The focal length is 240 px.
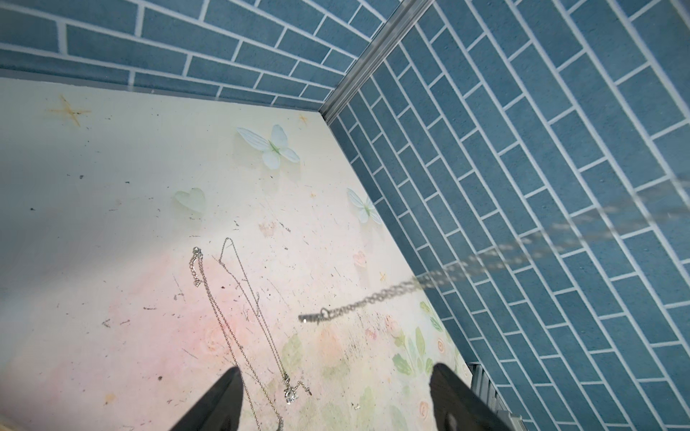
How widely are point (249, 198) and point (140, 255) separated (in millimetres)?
146

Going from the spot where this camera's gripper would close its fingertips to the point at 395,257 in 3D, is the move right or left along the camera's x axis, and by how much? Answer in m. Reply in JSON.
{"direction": "right", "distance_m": 0.134}

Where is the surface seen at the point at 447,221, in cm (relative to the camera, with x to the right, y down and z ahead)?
(25.5, -1.9, 55.6)

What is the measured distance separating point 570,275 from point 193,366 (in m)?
0.628

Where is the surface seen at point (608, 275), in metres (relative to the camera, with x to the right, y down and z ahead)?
(0.484, 0.074, 0.430)

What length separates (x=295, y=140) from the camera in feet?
1.570

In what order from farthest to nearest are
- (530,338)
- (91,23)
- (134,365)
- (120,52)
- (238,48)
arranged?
1. (530,338)
2. (238,48)
3. (120,52)
4. (91,23)
5. (134,365)

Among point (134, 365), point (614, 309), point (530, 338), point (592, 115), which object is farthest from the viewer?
point (530, 338)

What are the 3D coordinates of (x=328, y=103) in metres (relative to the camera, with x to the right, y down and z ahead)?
(-0.021, -0.295, 0.600)

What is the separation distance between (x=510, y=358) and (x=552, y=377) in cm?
7.7

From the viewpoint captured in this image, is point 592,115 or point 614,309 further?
point 614,309

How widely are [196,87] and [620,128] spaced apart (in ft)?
2.166

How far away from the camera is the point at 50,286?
192mm

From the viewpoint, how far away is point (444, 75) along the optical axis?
1.567ft

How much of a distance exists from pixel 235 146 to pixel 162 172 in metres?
0.114

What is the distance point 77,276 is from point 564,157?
0.667m

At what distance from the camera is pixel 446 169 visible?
0.525 meters

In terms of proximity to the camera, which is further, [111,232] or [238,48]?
[238,48]

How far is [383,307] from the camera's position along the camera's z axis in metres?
0.454

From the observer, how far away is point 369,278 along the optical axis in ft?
1.514

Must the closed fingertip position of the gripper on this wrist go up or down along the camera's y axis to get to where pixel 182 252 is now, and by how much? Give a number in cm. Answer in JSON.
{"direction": "up", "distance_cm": 2.9}

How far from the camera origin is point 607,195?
1.321 feet

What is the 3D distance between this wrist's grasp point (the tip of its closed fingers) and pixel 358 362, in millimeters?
302

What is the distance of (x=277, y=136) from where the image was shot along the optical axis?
449 millimetres

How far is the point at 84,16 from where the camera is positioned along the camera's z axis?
245mm

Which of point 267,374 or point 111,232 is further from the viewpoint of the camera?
point 267,374

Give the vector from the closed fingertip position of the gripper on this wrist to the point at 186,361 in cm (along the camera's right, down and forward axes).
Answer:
(-14.3, 6.6, 13.5)
